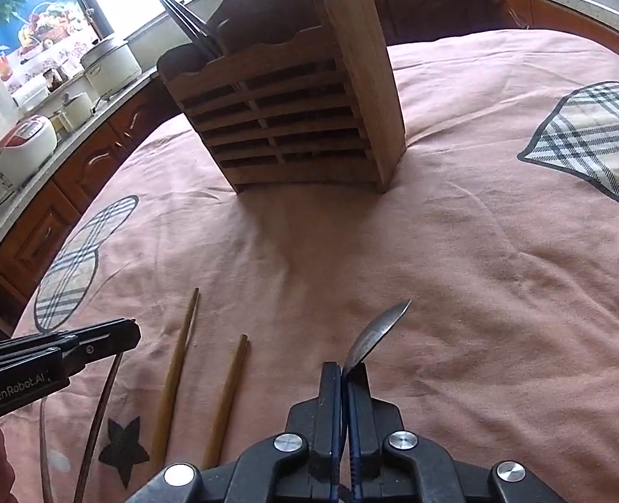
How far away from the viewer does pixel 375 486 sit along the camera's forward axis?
0.063 m

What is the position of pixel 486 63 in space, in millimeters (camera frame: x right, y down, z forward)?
(177, -200, 294)

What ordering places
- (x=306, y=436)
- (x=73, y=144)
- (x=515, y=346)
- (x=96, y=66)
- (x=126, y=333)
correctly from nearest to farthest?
(x=306, y=436)
(x=515, y=346)
(x=126, y=333)
(x=73, y=144)
(x=96, y=66)

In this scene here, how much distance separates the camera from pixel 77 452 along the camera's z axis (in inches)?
6.25

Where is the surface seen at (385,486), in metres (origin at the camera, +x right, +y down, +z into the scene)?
(0.016, 0.051, 0.063)

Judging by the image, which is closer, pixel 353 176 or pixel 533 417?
pixel 533 417

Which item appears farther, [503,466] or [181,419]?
[181,419]

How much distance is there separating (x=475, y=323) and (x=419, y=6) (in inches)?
52.02

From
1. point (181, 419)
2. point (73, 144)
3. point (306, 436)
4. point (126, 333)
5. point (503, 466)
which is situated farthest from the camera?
point (73, 144)

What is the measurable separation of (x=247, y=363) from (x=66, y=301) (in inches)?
9.47

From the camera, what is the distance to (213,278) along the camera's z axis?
21.4 cm

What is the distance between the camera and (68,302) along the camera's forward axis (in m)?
0.278

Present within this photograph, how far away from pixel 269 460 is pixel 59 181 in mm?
1231

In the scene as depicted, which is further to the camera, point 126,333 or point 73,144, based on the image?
point 73,144

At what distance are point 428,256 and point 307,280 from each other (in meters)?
0.063

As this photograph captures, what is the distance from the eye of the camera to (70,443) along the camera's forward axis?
16.6 cm

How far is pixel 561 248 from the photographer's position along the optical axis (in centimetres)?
13.6

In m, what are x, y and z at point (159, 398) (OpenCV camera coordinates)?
(-0.083, 0.077, 0.166)

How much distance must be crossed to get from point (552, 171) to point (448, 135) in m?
0.082

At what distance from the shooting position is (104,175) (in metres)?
1.124

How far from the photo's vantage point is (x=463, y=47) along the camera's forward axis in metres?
0.351

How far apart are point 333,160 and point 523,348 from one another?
0.500 ft

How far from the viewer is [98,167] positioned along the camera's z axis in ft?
3.592
